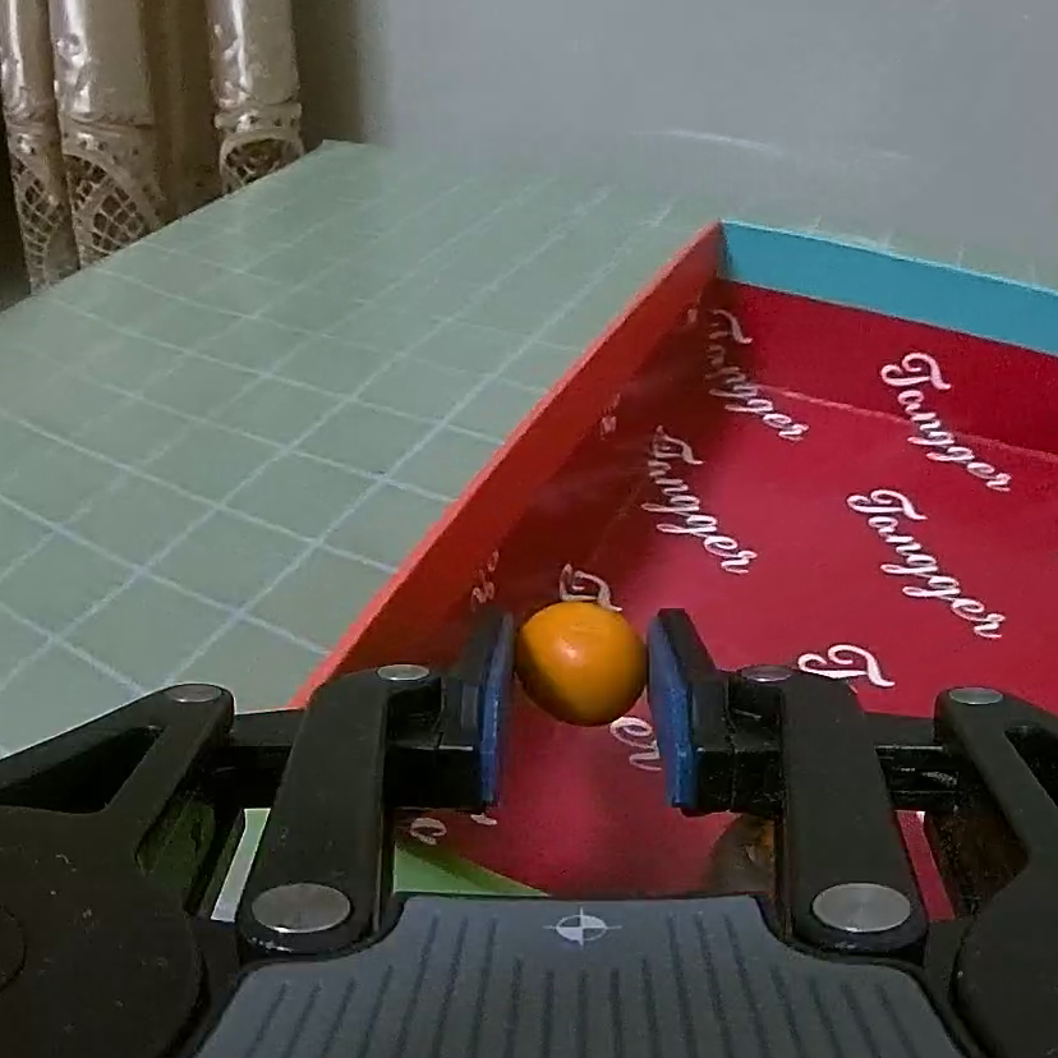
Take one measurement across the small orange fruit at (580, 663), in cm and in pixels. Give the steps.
Actual size: about 1.9 cm
Endpoints: (580, 601), (580, 725)
Size in the image = 725 - 601 = 124 px
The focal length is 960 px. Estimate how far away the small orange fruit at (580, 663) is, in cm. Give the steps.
Depth = focal length * actual size / size in the image = 960 * 1.9 / 124 = 14.7 cm
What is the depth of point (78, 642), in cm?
20.9
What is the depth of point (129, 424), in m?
0.29
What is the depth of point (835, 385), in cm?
30.7
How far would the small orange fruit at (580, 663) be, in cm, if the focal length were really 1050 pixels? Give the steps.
Depth = focal length * actual size / size in the image = 1050 * 1.9 / 124 = 16.1 cm
